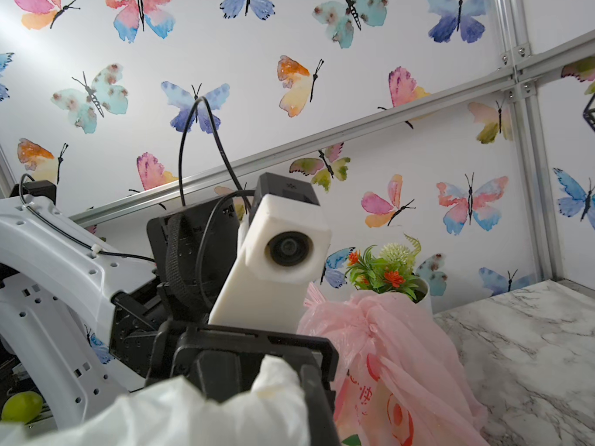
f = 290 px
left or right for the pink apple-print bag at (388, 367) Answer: In the photo, the pink apple-print bag at (388, 367) is found to the right of the gripper.
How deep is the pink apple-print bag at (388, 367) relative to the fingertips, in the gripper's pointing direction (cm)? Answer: Looking down the gripper's axis, the fingertips are behind the pink apple-print bag at (388, 367) by 16.0 centimeters.
